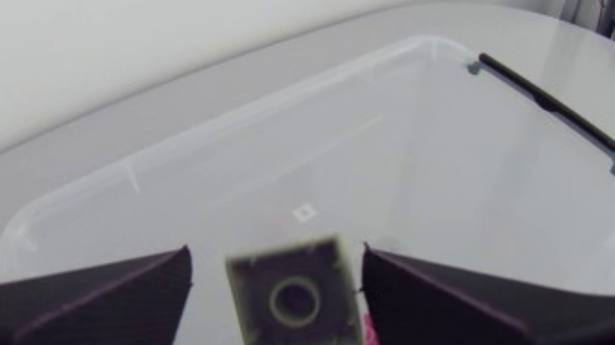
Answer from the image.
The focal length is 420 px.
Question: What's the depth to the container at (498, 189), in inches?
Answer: 10.4

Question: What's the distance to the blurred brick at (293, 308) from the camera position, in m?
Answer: 0.093

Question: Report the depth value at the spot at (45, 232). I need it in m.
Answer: 0.155

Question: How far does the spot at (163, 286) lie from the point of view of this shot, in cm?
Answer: 8.4

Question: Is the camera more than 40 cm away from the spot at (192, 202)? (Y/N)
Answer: N.

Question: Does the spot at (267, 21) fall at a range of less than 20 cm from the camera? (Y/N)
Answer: N.

